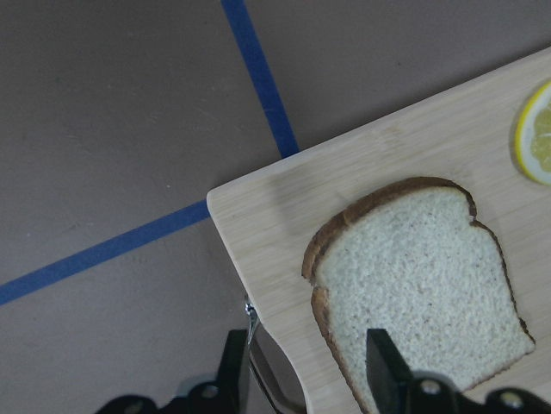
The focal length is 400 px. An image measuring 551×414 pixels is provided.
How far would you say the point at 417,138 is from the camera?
0.200 m

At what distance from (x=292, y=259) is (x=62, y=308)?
126 mm

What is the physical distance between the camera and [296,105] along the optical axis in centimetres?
20.0

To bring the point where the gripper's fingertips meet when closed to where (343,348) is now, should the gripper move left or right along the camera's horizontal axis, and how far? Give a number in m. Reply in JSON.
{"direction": "right", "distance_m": 0.023}

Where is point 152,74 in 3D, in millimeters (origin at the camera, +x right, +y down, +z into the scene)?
(-60, -61, 186)

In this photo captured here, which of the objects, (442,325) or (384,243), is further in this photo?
(442,325)

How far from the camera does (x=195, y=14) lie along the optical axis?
18.2 centimetres

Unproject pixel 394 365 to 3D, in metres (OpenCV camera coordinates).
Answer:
(0.036, 0.051, 0.126)

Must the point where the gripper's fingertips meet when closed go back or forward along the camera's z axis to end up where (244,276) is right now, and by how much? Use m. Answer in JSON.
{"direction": "forward", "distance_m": 0.047}

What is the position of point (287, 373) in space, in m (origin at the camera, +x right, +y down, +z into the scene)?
(0.005, 0.105, 0.247)

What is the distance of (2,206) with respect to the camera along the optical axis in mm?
193

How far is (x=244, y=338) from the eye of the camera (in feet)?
0.484

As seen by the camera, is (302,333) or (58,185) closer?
(58,185)

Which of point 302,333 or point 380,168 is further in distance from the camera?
point 302,333

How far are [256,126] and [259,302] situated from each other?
0.092 metres

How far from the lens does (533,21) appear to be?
0.206 meters

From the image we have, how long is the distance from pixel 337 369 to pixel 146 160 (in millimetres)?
160

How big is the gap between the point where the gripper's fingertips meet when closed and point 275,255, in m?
0.059

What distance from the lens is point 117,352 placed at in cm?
22.5

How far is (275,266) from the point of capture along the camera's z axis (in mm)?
208

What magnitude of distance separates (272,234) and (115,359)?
0.118 metres

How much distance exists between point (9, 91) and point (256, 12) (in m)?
0.119

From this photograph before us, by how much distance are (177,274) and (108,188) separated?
5.8 cm

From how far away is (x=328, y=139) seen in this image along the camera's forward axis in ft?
0.683

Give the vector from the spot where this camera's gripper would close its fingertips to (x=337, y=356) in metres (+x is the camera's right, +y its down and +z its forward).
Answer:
(0.020, 0.023, 0.059)
